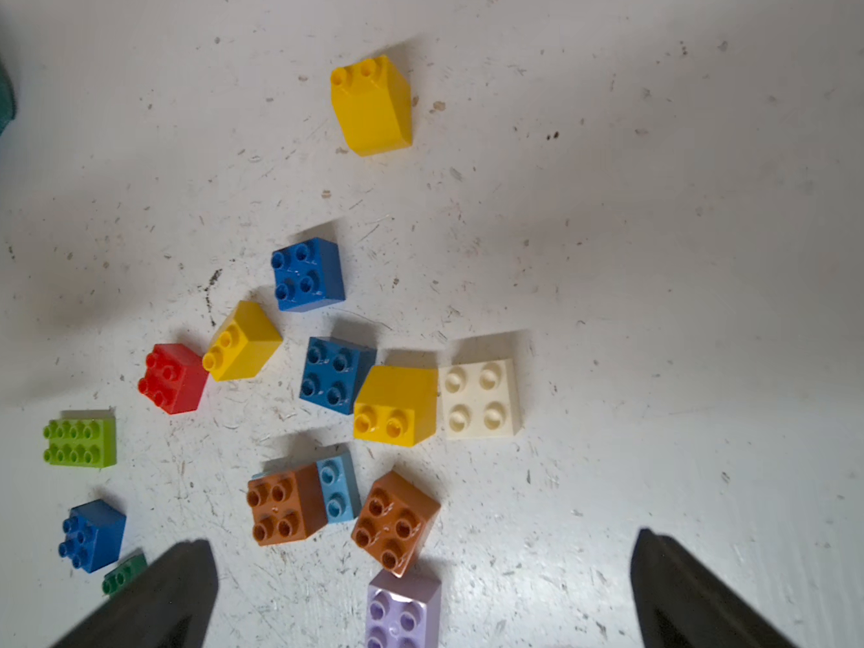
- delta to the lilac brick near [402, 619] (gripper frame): 1 centimetre to the left, 12 centimetres down and 6 centimetres forward
